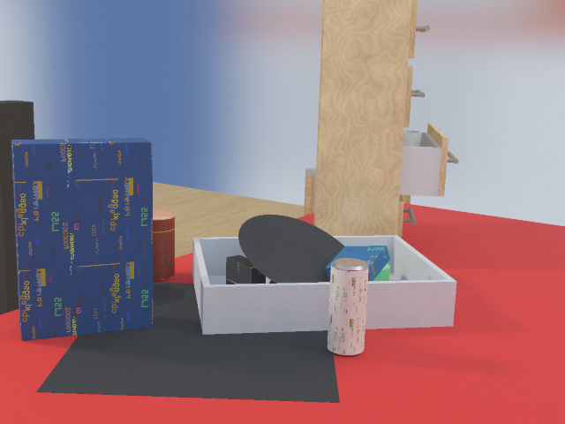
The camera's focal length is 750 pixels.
Relative to the can at column 347, row 306, the plate at column 288, row 248 is further back by 25.8 centimetres.
From the can at column 347, row 306 to the plate at column 288, row 248 it is 27.9 centimetres.
Between the spot at pixel column 11, row 268 and the box at column 83, row 235, the one lying at greater depth is the spot at pixel column 11, row 268.
Seen from the camera, of the spot at pixel column 490, row 408 and the spot at pixel column 324, row 193 the further one is the spot at pixel column 324, row 193.
The z-distance from the camera to the spot at pixel column 268, row 373 is 101.0 centimetres.
In this image, the depth of the spot at pixel column 389, row 77 is roughly 144.9 centimetres.
From the lens, the spot at pixel column 102, row 310 is about 112.5 centimetres away.
